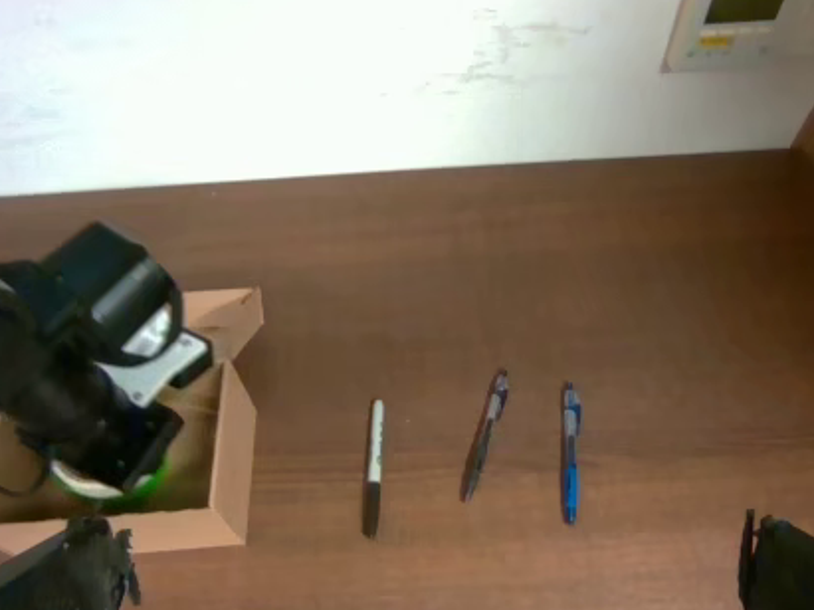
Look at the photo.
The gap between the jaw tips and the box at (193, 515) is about 44.5 cm.
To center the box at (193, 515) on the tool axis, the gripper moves 18.5 cm to the left and 26.6 cm down.
